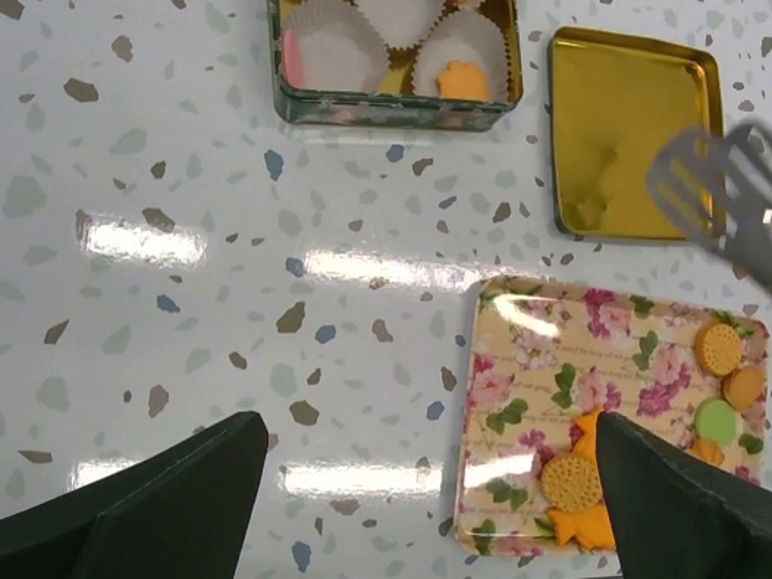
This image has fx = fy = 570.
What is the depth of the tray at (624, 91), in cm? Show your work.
Actual span ≈ 17.7 cm
Opposite edges: (630, 237), (638, 38)
Span in pixels = sqrt((638 - 630)^2 + (237 - 38)^2) = 199 px
Depth = focal length * actual span / span in pixels = 570 * 17.7 / 199 = 50.7 cm
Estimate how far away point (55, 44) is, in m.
0.357
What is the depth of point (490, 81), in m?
0.437
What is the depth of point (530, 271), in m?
0.466
